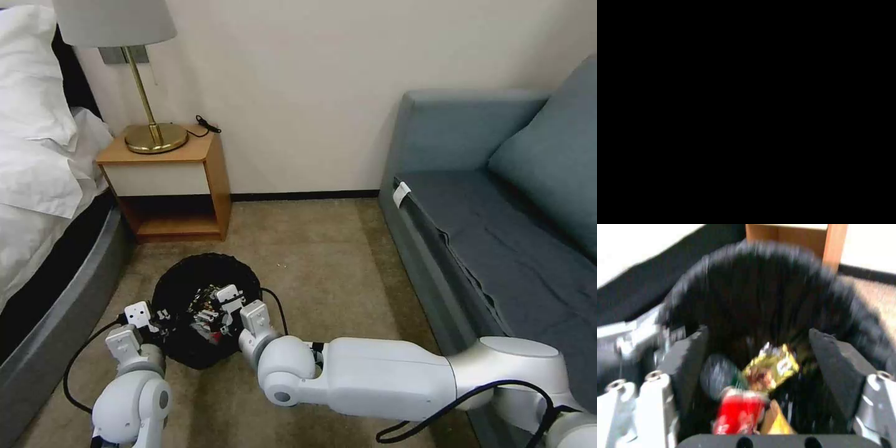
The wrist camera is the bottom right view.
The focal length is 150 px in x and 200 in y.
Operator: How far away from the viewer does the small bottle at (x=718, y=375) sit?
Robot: 26.4cm
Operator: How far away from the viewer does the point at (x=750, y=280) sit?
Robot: 22.0cm
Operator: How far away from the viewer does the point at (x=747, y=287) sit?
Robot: 22.8cm
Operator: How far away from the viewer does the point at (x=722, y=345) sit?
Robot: 27.7cm
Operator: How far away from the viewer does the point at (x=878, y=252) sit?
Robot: 72.3cm
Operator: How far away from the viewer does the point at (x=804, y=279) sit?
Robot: 20.0cm
